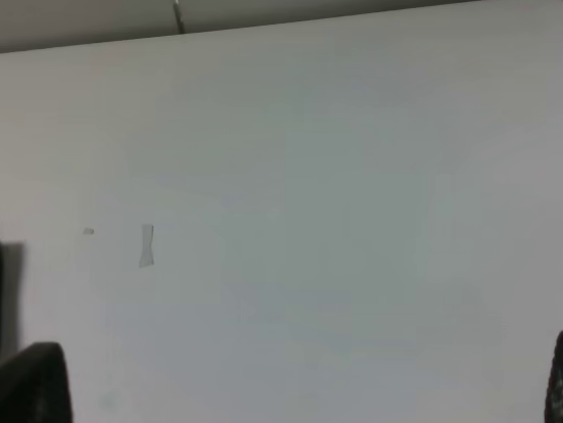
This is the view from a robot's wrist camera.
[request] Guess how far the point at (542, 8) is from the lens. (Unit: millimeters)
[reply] 592 millimeters
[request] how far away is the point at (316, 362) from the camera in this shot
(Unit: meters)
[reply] 0.366 meters
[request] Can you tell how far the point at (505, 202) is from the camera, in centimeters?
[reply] 43.5 centimeters
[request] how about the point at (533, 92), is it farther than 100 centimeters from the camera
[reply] No
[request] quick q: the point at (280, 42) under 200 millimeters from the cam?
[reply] No
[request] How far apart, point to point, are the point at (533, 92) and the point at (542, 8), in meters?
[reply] 0.129 meters
